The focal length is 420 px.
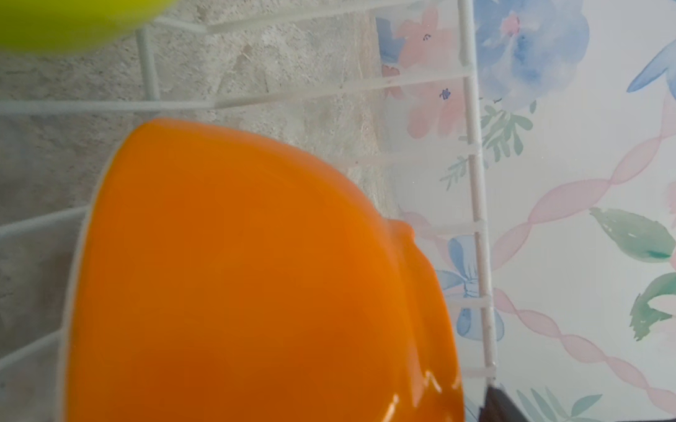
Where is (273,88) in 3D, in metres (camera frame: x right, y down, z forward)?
(-0.037, -0.067, 0.236)

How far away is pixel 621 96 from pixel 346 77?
30.8 cm

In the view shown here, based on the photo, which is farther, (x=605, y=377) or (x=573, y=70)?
(x=605, y=377)

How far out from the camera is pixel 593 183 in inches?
18.06

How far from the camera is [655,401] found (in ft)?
1.652

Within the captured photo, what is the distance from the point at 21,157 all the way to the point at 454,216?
1.569 ft

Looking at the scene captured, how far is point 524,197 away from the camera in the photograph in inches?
19.39

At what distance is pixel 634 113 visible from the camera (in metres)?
0.424

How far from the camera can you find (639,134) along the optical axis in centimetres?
42.8

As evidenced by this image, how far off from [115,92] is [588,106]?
0.464m

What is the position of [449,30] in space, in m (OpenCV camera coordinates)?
(0.132, -0.199, 0.470)

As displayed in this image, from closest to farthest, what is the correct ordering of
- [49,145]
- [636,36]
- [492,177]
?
[49,145], [636,36], [492,177]

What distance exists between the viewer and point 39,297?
0.403 ft

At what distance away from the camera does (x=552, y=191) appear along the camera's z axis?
0.478m

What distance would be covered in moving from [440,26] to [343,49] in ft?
0.640

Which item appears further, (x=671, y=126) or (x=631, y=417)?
(x=631, y=417)

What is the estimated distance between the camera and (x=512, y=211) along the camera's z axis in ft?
1.648

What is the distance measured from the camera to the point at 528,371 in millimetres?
557

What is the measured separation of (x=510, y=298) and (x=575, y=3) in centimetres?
33.3

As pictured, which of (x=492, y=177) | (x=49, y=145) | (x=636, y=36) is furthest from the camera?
(x=492, y=177)

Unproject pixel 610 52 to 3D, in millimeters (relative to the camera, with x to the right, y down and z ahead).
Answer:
(288, -157, 416)

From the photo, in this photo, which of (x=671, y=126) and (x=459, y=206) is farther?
(x=459, y=206)

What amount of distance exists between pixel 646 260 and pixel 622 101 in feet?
0.558
